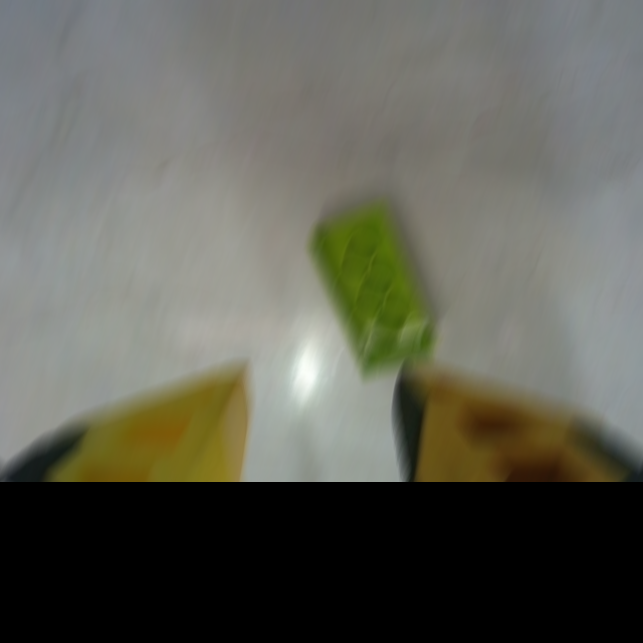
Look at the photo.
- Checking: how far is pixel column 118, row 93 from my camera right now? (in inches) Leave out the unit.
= 6.9
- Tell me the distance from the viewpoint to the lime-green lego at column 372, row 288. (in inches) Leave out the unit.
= 6.4
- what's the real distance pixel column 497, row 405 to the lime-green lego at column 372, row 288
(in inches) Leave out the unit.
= 3.6
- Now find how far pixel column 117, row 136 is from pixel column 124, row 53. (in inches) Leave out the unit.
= 1.4
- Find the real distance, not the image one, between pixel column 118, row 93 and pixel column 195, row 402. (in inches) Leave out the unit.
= 6.1
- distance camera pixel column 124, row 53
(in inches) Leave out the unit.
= 6.7
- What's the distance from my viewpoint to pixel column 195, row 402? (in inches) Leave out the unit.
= 2.9
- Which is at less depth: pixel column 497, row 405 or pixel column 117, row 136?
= pixel column 497, row 405
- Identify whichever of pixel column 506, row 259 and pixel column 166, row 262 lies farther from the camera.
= pixel column 166, row 262
